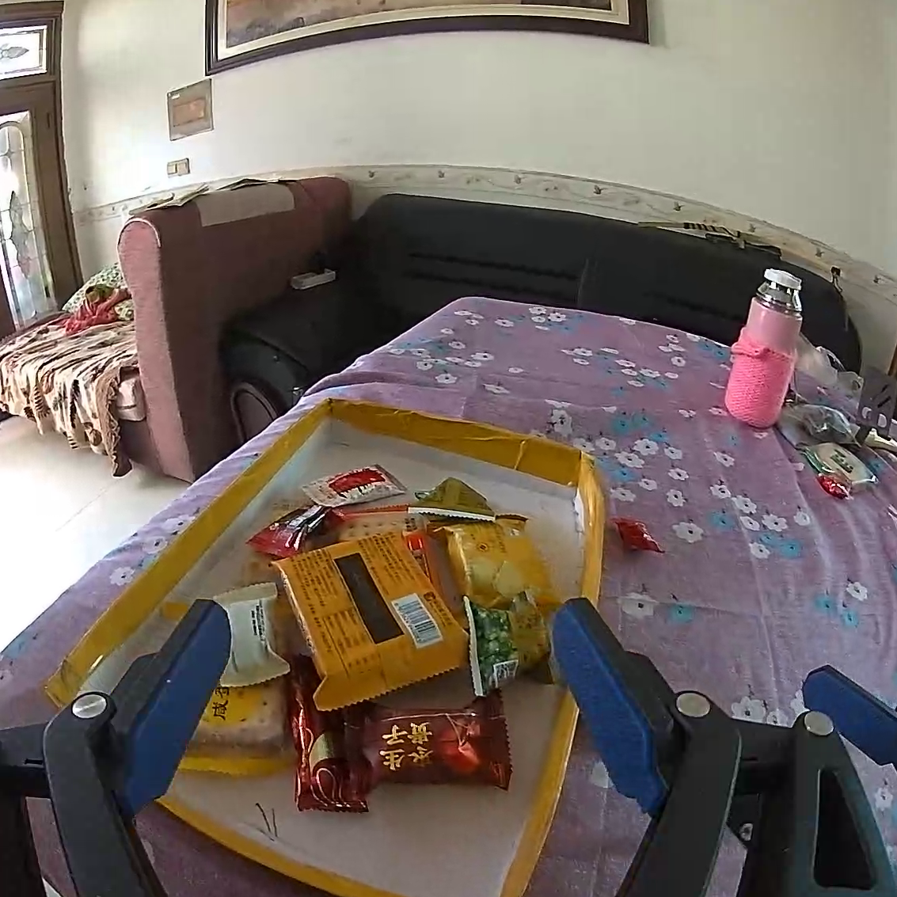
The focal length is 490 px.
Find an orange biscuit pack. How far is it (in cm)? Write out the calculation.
Location: (371, 606)
Opposite edges: (304, 635), (438, 596)
Size in pixels = √((438 − 304)² + (635 − 596)²) = 140 px
Physical size ≈ 6.9 cm
Distance from the camera = focal length × physical size ÷ size in pixels = 490 × 6.9 ÷ 140 = 24.1 cm
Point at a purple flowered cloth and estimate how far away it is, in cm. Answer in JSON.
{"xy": [731, 587], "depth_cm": 28.1}
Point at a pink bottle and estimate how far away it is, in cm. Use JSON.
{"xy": [762, 366], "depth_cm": 42.2}
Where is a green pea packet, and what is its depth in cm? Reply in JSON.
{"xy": [507, 639], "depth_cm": 22.0}
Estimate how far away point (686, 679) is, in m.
0.229
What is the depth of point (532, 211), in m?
1.434
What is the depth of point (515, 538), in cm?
28.5
